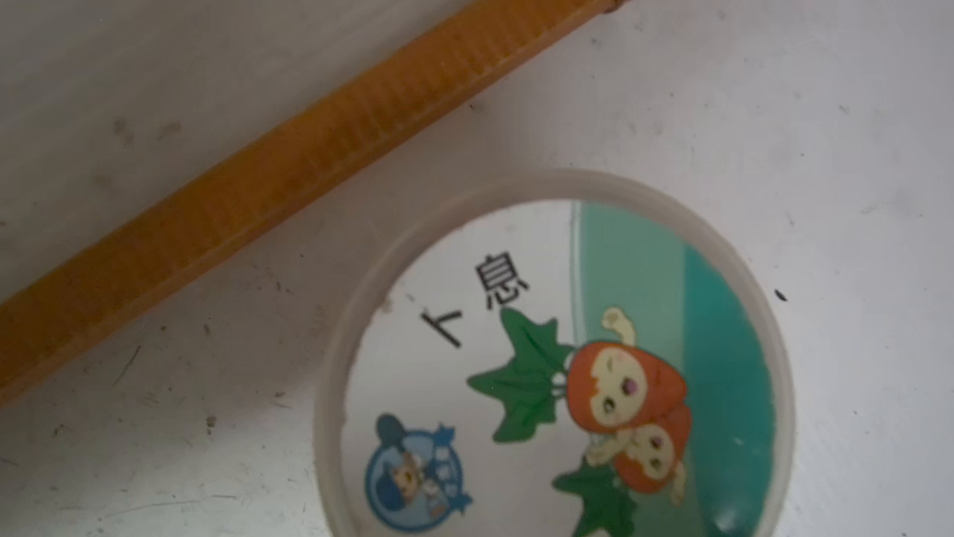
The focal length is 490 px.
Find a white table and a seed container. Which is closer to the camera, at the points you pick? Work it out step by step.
White table: at (947, 174), depth ≈ 18.4 cm
Seed container: at (553, 432), depth ≈ 8.1 cm
Compare the depths: 8.1 < 18.4
Closer to the camera: seed container
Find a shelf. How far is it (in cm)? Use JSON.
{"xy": [233, 205], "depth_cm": 13.6}
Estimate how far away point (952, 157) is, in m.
0.185
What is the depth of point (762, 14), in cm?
17.6
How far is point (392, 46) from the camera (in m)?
0.161
